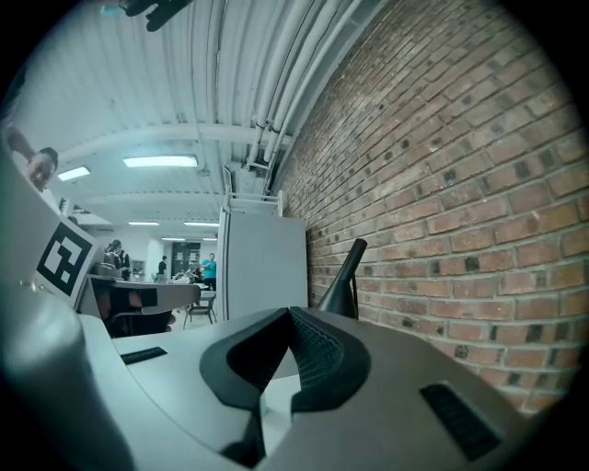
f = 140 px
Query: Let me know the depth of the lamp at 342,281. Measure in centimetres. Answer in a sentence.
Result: The lamp at 342,281 sits about 38.2 cm away.
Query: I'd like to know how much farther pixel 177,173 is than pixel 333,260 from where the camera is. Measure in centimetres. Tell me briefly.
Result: 134.0 cm, approximately.
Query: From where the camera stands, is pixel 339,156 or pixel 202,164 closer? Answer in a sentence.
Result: It looks like pixel 339,156 is nearer.
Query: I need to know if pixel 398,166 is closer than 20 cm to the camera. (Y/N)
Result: N
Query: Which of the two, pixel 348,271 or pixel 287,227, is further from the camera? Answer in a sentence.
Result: My answer is pixel 287,227.
